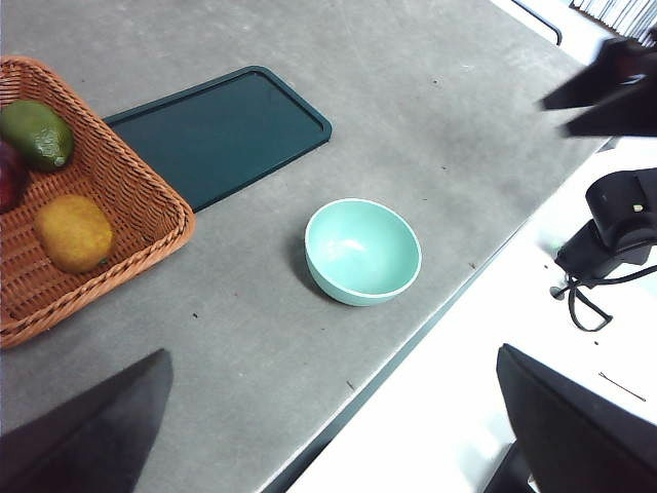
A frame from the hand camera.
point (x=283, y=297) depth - 18.4 inches
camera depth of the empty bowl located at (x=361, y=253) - 20.3 inches
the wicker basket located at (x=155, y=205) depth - 17.1 inches
